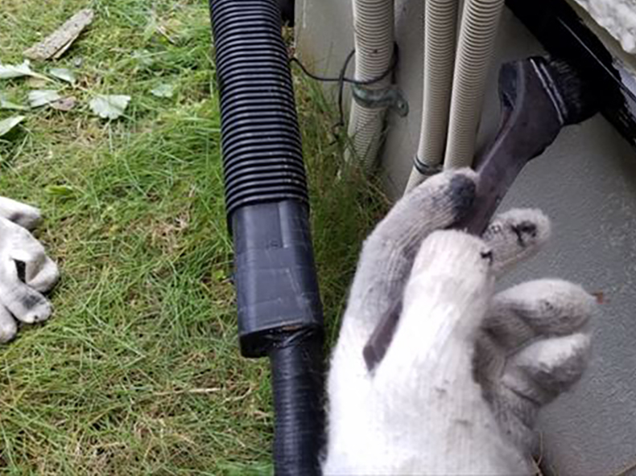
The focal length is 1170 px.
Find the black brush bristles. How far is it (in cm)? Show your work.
Position in the image: (566, 90)
Edges: (540, 56), (588, 117)
Size in pixels = sqrt((588 - 540)^2 + (117 - 56)^2) = 78 px
Actual size ≈ 4.5 cm
Depth = focal length * actual size / size in pixels = 1170 * 4.5 / 78 = 67.5 cm
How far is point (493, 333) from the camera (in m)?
0.621
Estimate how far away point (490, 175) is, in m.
0.645
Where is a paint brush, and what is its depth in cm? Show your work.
Position in the image: (512, 149)
Edges: (367, 365), (566, 64)
Size in pixels = sqrt((566 - 367)^2 + (365 - 64)^2) = 361 px
Actual size ≈ 20.5 cm
Depth = focal length * actual size / size in pixels = 1170 * 20.5 / 361 = 66.4 cm
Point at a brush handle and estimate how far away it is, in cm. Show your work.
Position in the image: (485, 199)
Edges: (367, 367), (534, 109)
Size in pixels = sqrt((534 - 367)^2 + (367 - 109)^2) = 307 px
Actual size ≈ 17.1 cm
Depth = focal length * actual size / size in pixels = 1170 * 17.1 / 307 = 65.2 cm
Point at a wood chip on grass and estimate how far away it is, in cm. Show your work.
Position in the image: (60, 37)
Edges: (34, 59), (92, 12)
Size in pixels = sqrt((92 - 34)^2 + (59 - 12)^2) = 75 px
Actual size ≈ 7.6 cm
Depth = focal length * actual size / size in pixels = 1170 * 7.6 / 75 = 118.6 cm
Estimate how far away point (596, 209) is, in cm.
74.1
